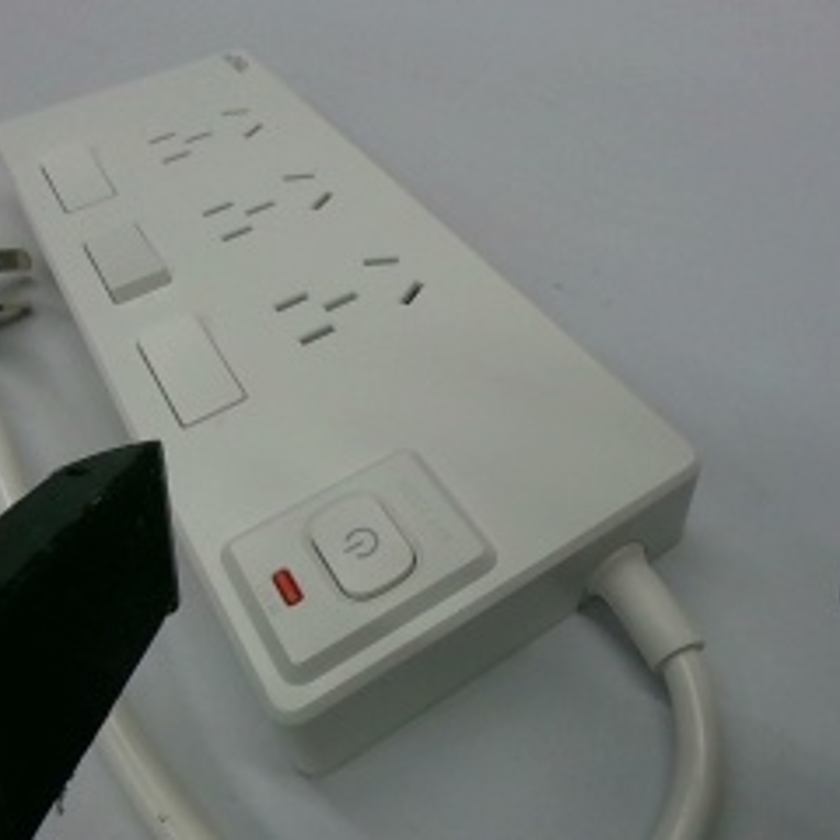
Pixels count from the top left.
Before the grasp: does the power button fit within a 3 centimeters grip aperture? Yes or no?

Yes.

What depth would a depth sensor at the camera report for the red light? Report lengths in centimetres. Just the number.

12.1

